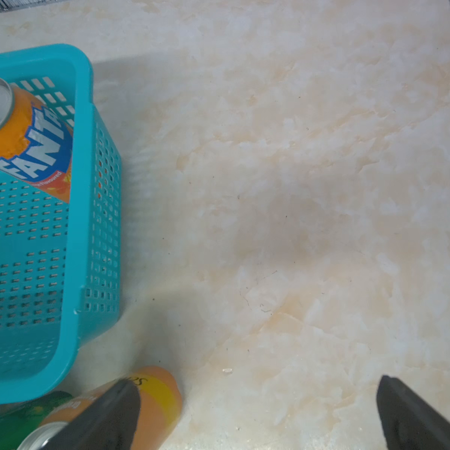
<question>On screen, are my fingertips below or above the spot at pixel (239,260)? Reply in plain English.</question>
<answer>The fingertips appear below the spot at pixel (239,260) in the camera image.</answer>
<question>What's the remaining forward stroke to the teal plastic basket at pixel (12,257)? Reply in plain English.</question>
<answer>7.4 inches ahead.</answer>
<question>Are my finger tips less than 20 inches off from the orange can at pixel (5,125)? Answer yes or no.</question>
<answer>Yes.</answer>
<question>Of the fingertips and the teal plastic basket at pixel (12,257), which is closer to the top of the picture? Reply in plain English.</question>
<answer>The teal plastic basket at pixel (12,257) is closer to the top edge than the fingertips.</answer>
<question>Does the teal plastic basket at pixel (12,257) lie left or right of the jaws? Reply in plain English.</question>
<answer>I'd say left.</answer>
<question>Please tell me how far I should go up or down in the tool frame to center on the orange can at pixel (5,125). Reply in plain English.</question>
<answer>Shift 2.9 inches up.</answer>
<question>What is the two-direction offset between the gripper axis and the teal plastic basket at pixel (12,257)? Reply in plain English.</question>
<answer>Move 11.3 inches left and 2.4 inches down.</answer>
